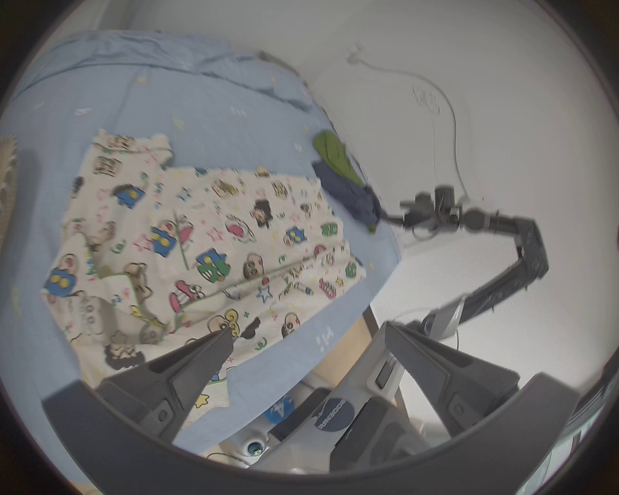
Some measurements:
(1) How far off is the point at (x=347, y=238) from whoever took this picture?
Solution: 507mm
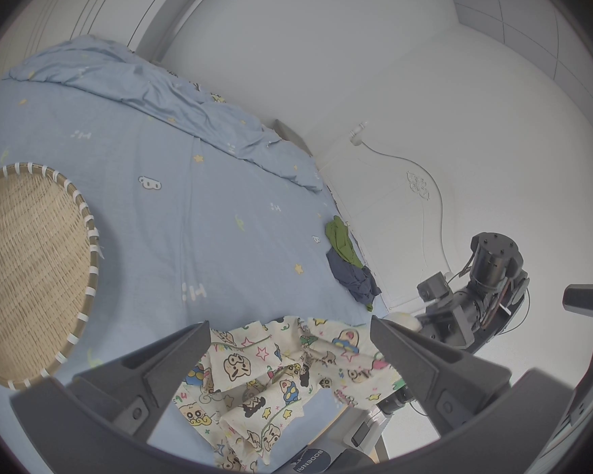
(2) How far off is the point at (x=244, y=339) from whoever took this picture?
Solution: 287mm
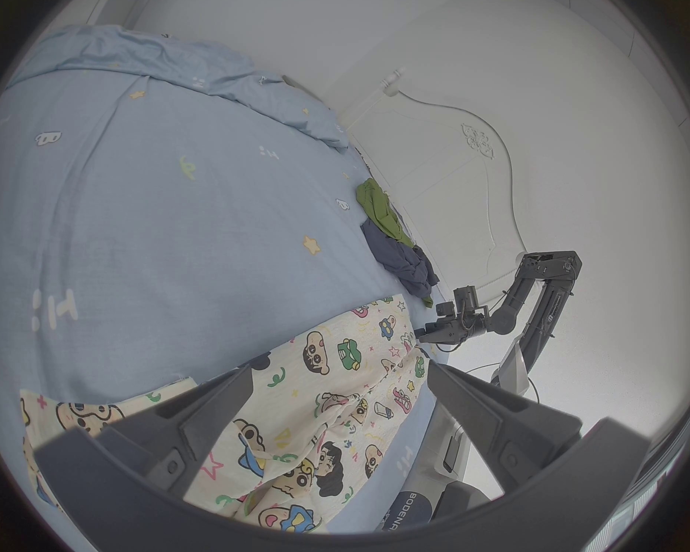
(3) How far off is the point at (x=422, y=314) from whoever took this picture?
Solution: 566mm
